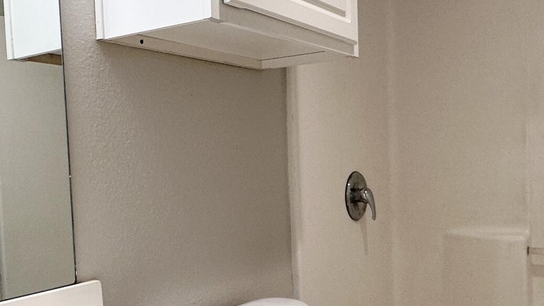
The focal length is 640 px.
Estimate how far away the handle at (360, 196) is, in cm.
227.7
